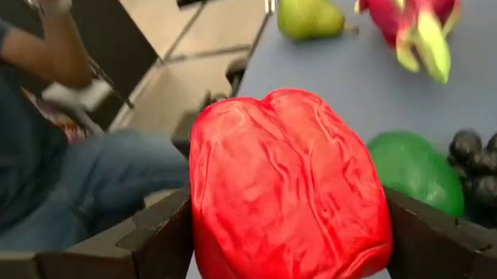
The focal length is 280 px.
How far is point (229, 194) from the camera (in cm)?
8.6
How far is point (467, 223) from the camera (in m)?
0.070
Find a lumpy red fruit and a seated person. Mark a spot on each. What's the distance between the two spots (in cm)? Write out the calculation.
Lumpy red fruit: at (288, 187), depth ~ 8.6 cm
Seated person: at (35, 161), depth ~ 66.1 cm
Difference across the image ~ 53.2 cm
Depth difference = 66.1 - 8.6 = 57.5 cm
Straight-line distance = sqrt(difference across the image**2 + depth difference**2) = sqrt(53.2**2 + 57.5**2) = 78.3 cm
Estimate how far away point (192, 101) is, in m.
1.931
